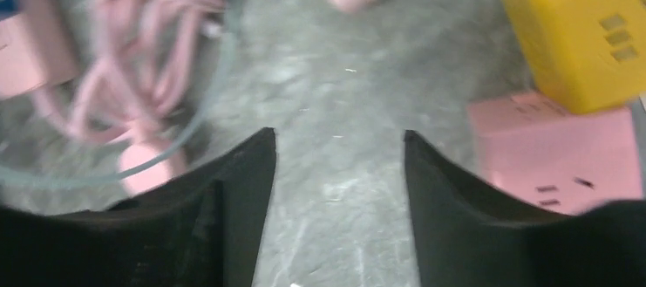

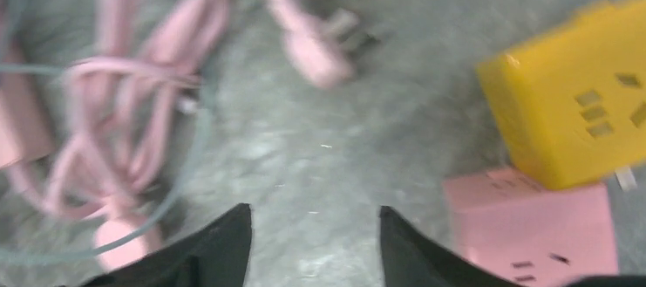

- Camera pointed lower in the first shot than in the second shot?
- yes
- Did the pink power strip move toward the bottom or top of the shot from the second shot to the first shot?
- top
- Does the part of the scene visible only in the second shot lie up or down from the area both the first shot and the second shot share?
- up
